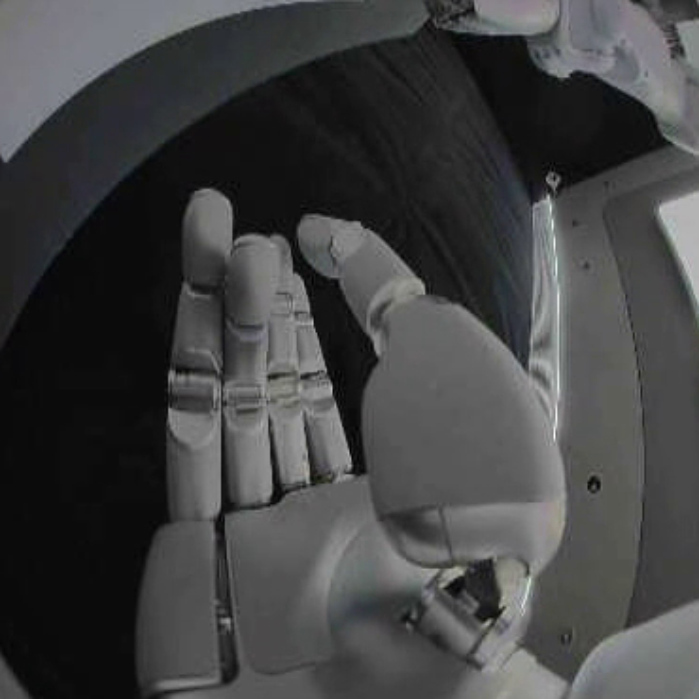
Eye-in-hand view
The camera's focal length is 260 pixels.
Q: Estimate depth: the spot at pixel (363, 68).
A. 89 cm
B. 48 cm
C. 167 cm
A: A.
Q: How far is the spot at pixel (518, 135) from where the picture was taken?
A. 207 cm
B. 430 cm
A: A.
Q: Please determine how far apart the spot at pixel (363, 68) and the spot at pixel (486, 178) are.
A. 302 cm
B. 119 cm
C. 190 cm
A: B.
Q: I need to know which of the spot at pixel (480, 140) and the spot at pixel (543, 189) is farther from the camera.
A. the spot at pixel (480, 140)
B. the spot at pixel (543, 189)
A: B.
Q: For my depth test, please say which of the spot at pixel (233, 61) and the spot at pixel (452, 289) is the farther object.
A. the spot at pixel (233, 61)
B. the spot at pixel (452, 289)
A: B.
Q: Tell me how far into the scene the spot at pixel (486, 178) sits, measured from the camera.
A. 158 cm
B. 287 cm
C. 520 cm
A: A.
